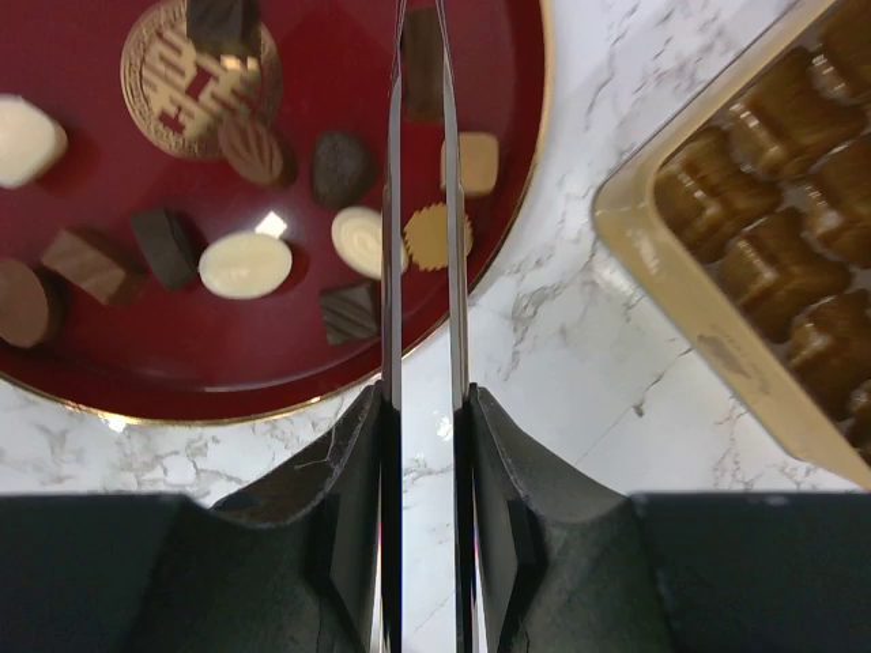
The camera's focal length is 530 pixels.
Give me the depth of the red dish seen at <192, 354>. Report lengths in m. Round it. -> roughly 0.24 metres
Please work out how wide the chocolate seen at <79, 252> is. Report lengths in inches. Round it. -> roughly 1 inch
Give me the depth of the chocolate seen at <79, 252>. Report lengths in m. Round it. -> roughly 0.22 metres
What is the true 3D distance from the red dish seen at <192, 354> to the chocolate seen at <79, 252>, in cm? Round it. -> roughly 6 centimetres
